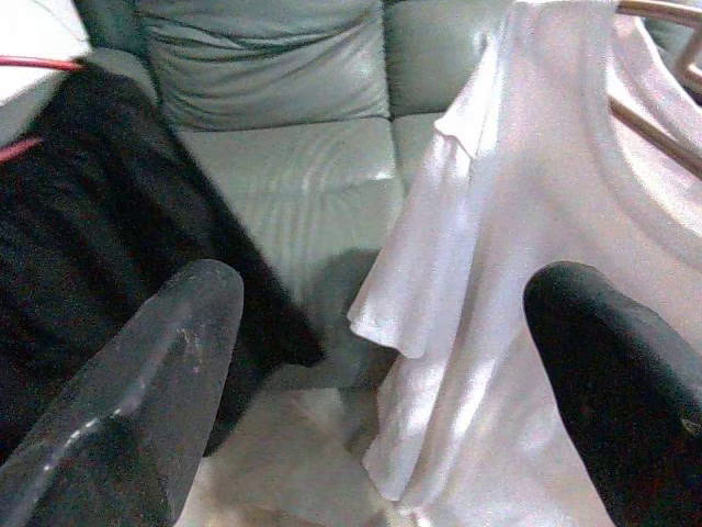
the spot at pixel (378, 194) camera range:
28.6 in
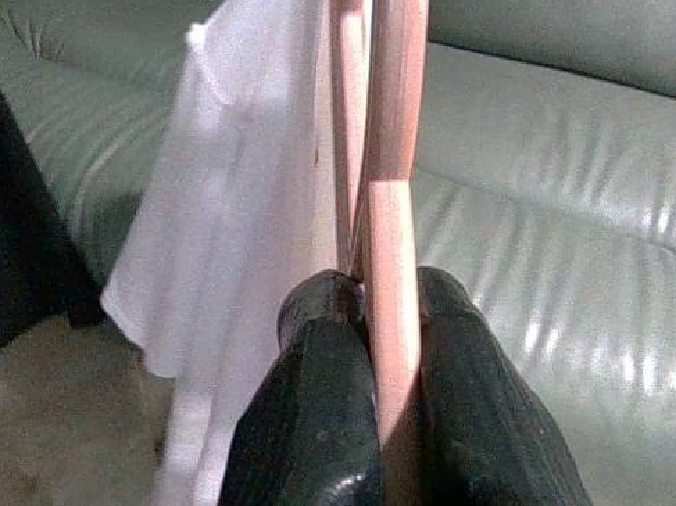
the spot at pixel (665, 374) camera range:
16.7 in
